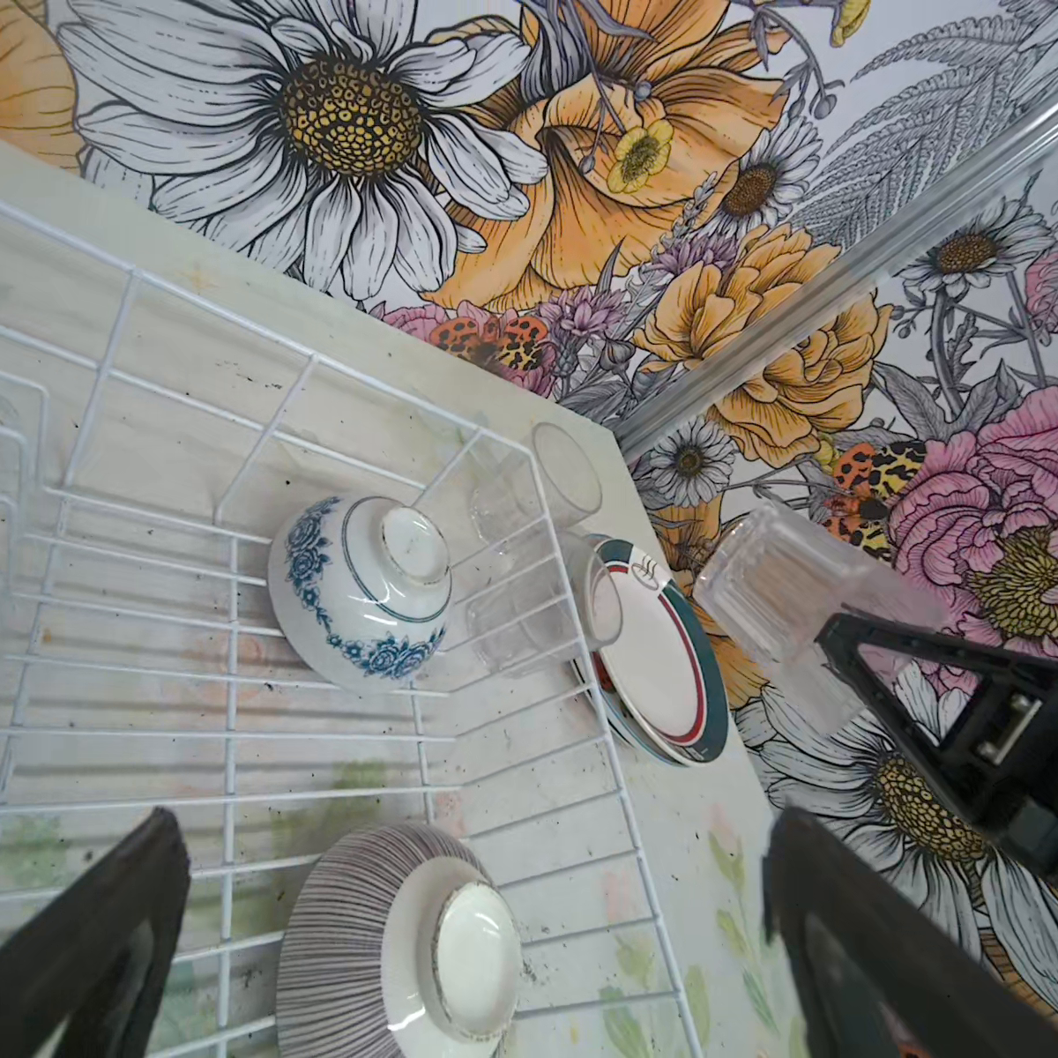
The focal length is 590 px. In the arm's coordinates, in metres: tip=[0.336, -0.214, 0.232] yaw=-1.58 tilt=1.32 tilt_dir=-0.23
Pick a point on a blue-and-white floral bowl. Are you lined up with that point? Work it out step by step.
Blue-and-white floral bowl: pixel (358, 560)
Going straight down, the gripper lands at: (71, 1008)
Error right in the image ~ 0.042 m
Error up in the image ~ 0.168 m
Image right, in the arm's axes = (cos(yaw), sin(yaw)) = (cos(-1.58), sin(-1.58)) = (-0.009, -1.000)
Image up, in the arm's axes = (-sin(yaw), cos(yaw)) = (1.000, -0.009)
Move = error right * image right + error up * image up = 0.042 * (-0.009, -1.000) + 0.168 * (1.000, -0.009) = (0.168, -0.044) m
Goal = tip + move = (0.336, -0.214) + (0.168, -0.044) = (0.504, -0.258) m
Distance to move = sqrt(0.168**2 + (-0.044)**2) = 0.174 m
Lined up (within 0.02 m)? 0.174 >= 0.02, so no
